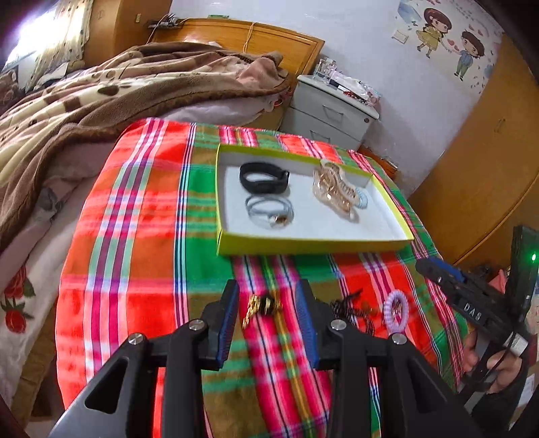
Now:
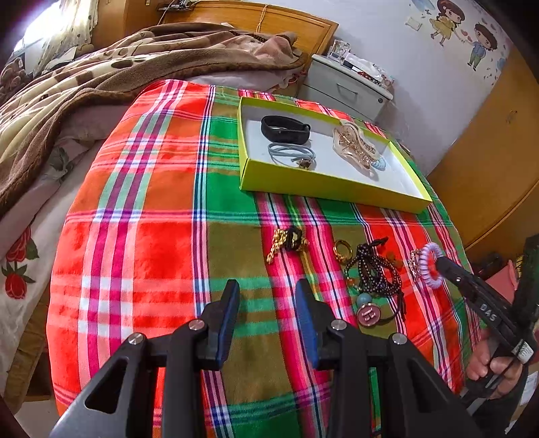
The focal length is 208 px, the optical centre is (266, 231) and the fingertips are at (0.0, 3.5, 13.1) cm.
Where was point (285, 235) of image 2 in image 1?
[258, 302]
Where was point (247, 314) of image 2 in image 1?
[226, 373]
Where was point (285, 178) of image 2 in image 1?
[260, 244]
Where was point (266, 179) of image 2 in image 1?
[241, 246]
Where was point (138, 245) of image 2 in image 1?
[129, 315]
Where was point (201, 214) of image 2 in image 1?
[182, 283]
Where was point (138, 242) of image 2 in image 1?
[128, 312]
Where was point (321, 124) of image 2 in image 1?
[302, 165]
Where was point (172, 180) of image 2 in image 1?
[154, 246]
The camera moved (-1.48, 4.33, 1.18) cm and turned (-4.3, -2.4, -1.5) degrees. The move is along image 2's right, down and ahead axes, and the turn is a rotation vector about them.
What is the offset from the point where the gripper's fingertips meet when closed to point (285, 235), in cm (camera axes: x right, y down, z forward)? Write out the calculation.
Same point in image 1: (258, 302)
Lens distortion: small
Without the rotation = (258, 302) rotated by (4.3, 2.4, 1.5) degrees = (265, 285)
Parallax in y = 285 - 235 = 50 px
Pixels from centre = 285 - 231 = 54 px
Depth = (focal length · move down - pixels from centre · move ahead) / parallax = (208 · 4.33 - 54 · 1.18) / 50 = (900.64 - 63.72) / 50 = 836.92 / 50 = 16.7 cm
Right of the camera = (x - centre x) · depth / focal length = (285 - 266) · 16.7 / 208 = 1.5 cm
Down from the camera = (y - centre y) · depth / focal length = (235 - 231) · 16.7 / 208 = 0.3 cm
Offset = (right, down, depth) - fingertips = (1.5, 0.3, 16.7) - (0.0, 3.5, 13.1) = (1.5, -3.2, 3.6) cm
Would closing now pinch that exact spot? no
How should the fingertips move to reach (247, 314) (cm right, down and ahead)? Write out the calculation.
Same point in image 1: (226, 373)
Lens distortion: too large to triangulate
Depth ≈ 12.6 cm
Right of the camera ≈ -1.2 cm
Down from the camera ≈ 5.3 cm
Offset = (right, down, depth) - fingertips = (-1.2, 5.3, 12.6) - (0.0, 3.5, 13.1) = (-1.2, 1.8, -0.5) cm
Would closing now pinch that exact spot? maybe
